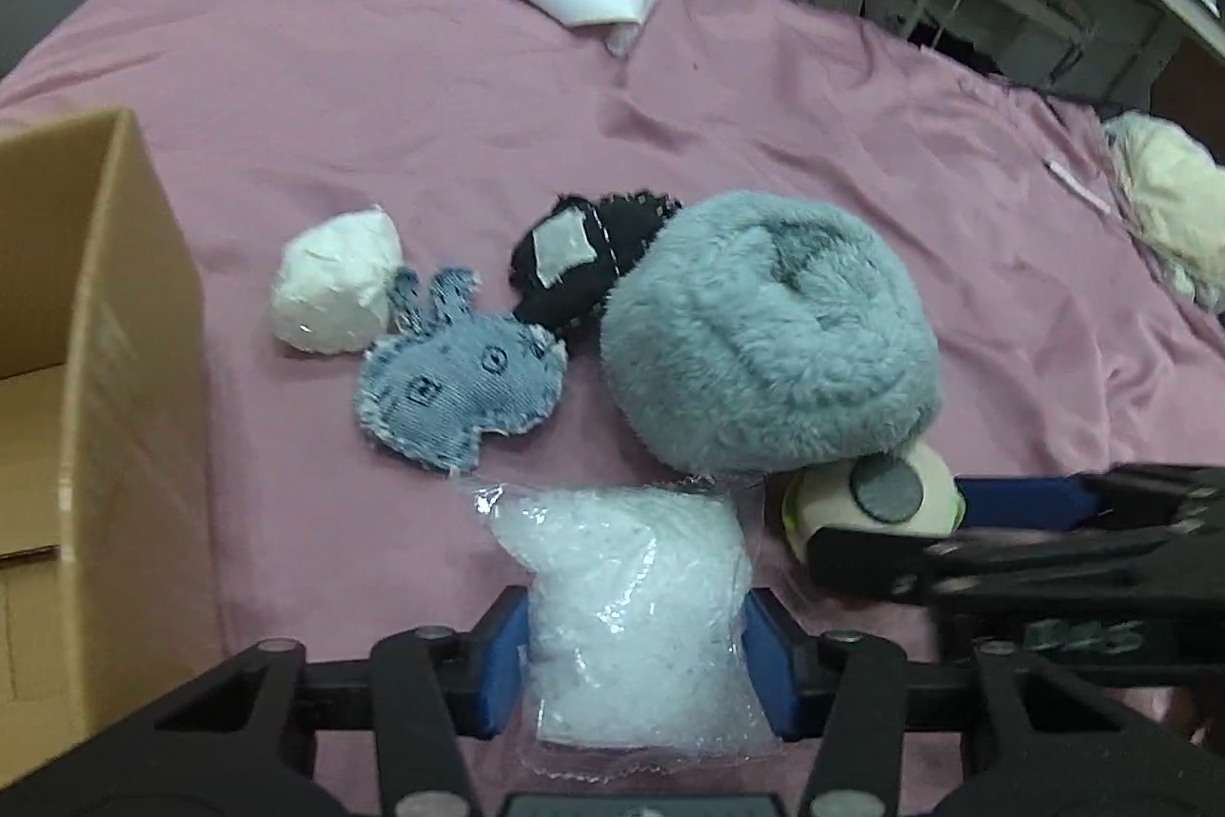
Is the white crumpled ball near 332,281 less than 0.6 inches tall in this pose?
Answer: no
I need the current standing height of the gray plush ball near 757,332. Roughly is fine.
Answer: 3 inches
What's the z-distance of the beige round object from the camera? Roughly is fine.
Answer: 8 inches
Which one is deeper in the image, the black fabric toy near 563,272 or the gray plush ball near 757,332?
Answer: the black fabric toy
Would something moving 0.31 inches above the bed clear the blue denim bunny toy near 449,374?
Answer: no
